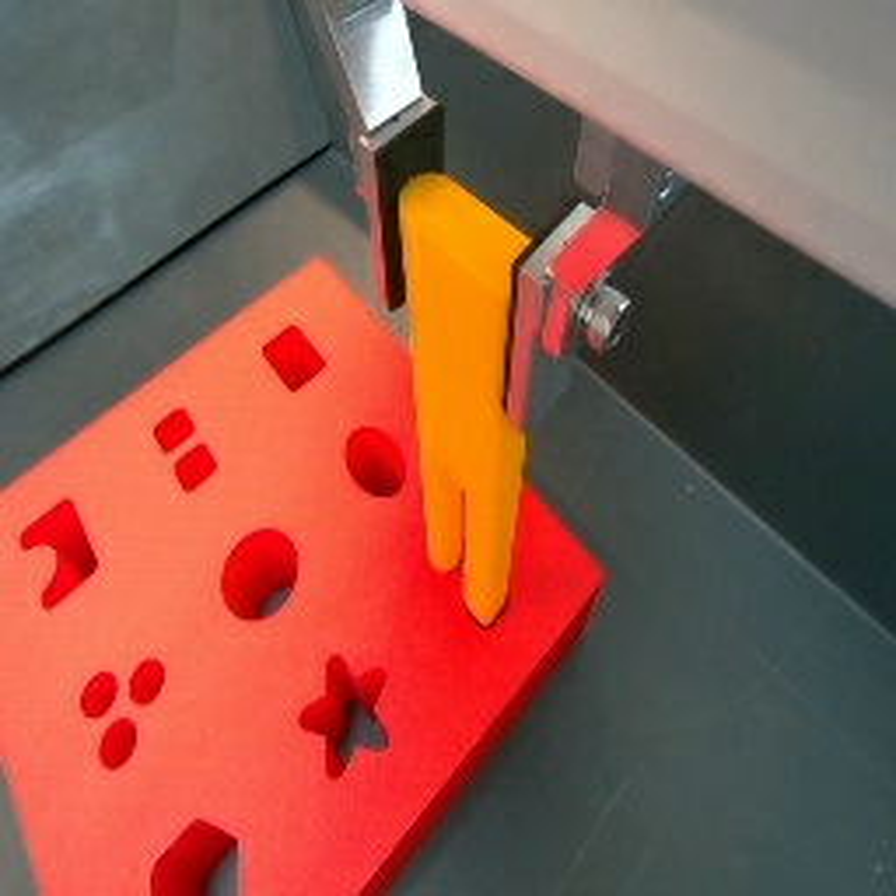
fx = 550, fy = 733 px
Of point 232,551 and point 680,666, point 232,551 is higher.
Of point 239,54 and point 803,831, point 239,54 is higher.
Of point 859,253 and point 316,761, point 316,761 is lower.
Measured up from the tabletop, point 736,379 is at 4.7 centimeters.
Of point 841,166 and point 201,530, point 201,530 is lower.
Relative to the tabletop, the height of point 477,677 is 4.7 centimeters.
